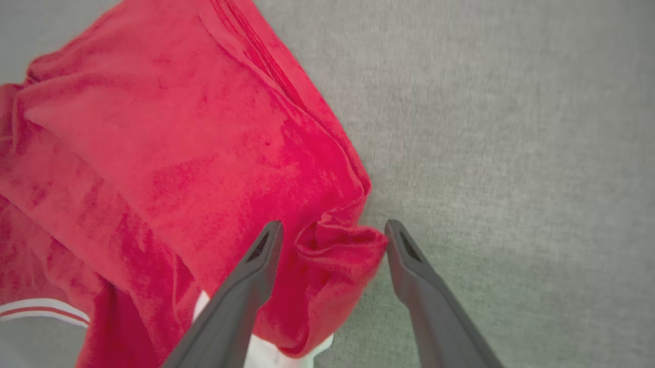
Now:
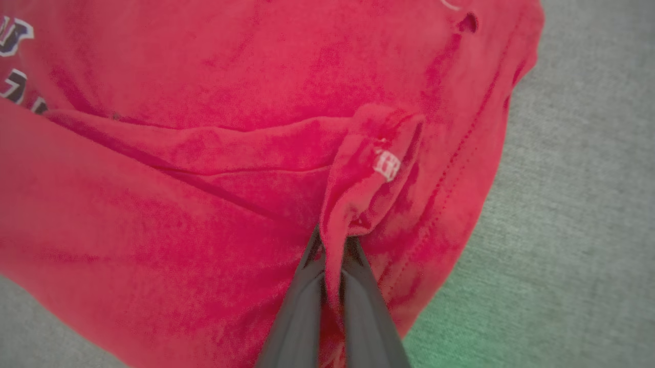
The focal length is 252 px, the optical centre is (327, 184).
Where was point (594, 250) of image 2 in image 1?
[533, 69]
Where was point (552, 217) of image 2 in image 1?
[499, 55]
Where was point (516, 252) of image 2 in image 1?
[478, 79]
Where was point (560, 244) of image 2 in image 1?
[507, 69]
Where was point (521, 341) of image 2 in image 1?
[492, 130]
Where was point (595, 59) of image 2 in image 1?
out of view
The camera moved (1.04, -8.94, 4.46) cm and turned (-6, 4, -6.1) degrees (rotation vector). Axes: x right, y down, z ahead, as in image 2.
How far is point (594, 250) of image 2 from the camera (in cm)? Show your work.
In image 1: (533, 69)
Lens distortion: too large to triangulate
Depth by eye ≈ 8.9 cm
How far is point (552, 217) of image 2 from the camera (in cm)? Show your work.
In image 1: (499, 55)
Lens distortion: small
With the camera's turn undone = (499, 55) rotated by (6, -4, 6.1) degrees = (497, 46)
Parallax in y = 46 - 217 = -171 px
Pixels from centre = 46 - 184 = -138 px
Depth = (focal length * move down - pixels from centre * move ahead) / parallax = (252 * (-8.94) - (-138) * 4.46) / (-171) = (-2252.88 - (-615.48)) / (-171) = -1637.4 / (-171) = 9.6 cm
